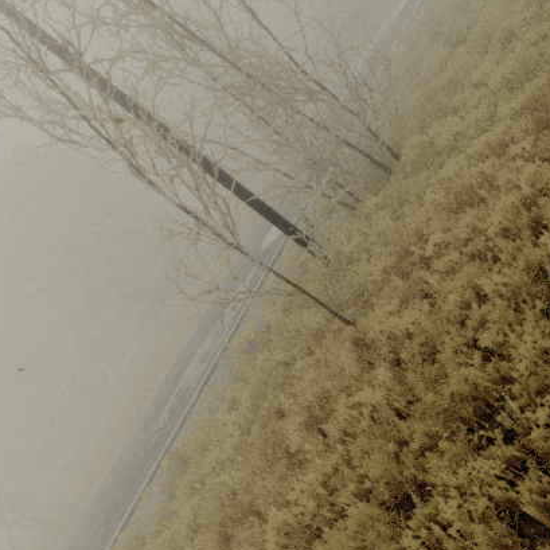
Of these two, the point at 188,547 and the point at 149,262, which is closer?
the point at 188,547

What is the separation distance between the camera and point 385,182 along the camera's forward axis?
11.3 meters

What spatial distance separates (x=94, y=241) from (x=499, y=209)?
30.9 metres

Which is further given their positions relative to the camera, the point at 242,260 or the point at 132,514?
the point at 242,260

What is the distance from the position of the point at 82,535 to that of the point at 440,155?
16.6m

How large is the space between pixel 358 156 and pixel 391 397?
1089 centimetres

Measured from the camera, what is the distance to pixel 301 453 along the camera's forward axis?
678 cm

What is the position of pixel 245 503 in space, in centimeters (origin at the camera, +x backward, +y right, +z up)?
(-701, -52, -396)

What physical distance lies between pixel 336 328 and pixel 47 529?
71.4 ft

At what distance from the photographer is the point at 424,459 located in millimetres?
4579

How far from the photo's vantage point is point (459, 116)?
998cm

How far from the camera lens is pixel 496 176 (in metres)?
7.30

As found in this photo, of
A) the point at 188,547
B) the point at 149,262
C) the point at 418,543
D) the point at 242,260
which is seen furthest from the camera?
the point at 149,262

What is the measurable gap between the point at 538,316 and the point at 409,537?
257 centimetres

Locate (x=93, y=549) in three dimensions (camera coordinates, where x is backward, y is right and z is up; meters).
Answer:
(-12.56, -5.75, -8.70)

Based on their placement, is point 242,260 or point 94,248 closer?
point 242,260

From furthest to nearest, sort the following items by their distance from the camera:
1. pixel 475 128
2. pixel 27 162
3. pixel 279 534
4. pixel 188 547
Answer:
pixel 27 162
pixel 475 128
pixel 188 547
pixel 279 534

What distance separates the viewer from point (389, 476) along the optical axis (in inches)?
186

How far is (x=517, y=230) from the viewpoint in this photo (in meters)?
6.17

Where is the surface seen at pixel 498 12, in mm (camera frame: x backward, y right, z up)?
(-11650, 5514, 6404)

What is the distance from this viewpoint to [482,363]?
4859 mm

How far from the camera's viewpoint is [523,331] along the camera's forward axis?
4.50 m

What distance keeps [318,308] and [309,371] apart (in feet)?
7.03
